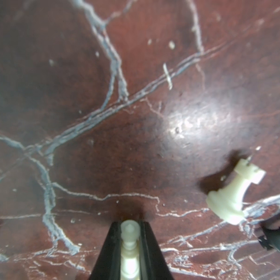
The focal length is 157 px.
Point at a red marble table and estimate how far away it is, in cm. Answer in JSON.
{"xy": [51, 72], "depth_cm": 5.9}
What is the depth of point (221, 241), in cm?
11.3
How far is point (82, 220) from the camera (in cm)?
9.6
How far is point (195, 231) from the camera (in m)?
0.106
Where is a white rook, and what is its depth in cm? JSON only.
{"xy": [233, 194], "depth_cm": 7.7}
